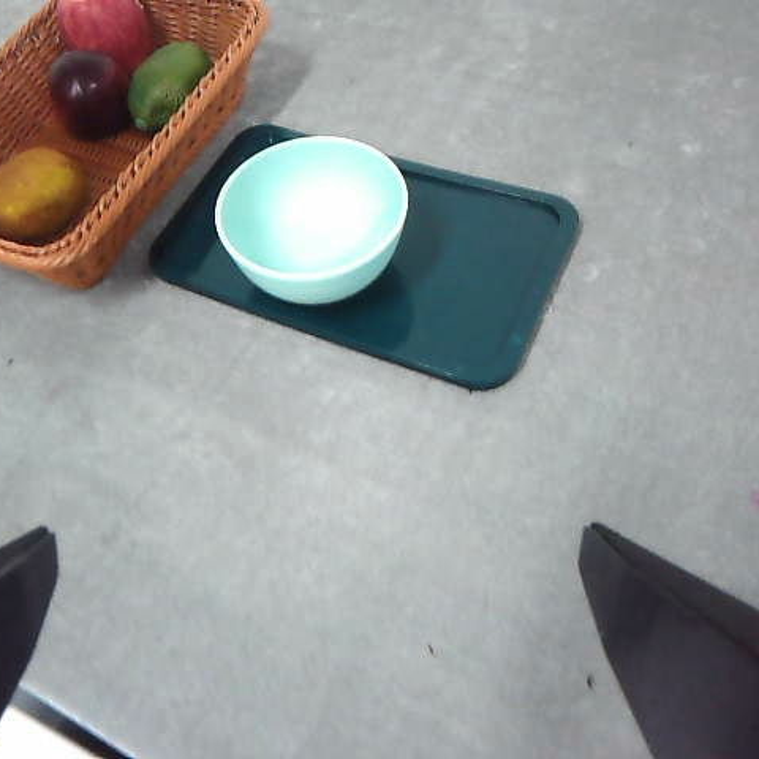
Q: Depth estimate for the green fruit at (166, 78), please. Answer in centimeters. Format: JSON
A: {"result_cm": 51.8}
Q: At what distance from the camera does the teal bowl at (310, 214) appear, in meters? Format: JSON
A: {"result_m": 0.489}
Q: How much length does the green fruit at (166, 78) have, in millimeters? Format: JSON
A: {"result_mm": 72}
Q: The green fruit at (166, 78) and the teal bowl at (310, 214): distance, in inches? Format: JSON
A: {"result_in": 5.9}
